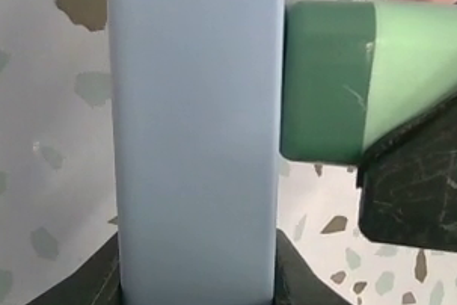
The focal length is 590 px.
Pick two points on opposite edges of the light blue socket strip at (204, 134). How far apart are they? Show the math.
Actual size ≈ 2.5 cm
Opposite edges: (115, 134), (278, 134)
Size in the image = 278 - 115 = 163 px
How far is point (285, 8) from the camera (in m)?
0.093
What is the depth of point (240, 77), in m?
0.088
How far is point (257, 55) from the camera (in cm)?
8.7
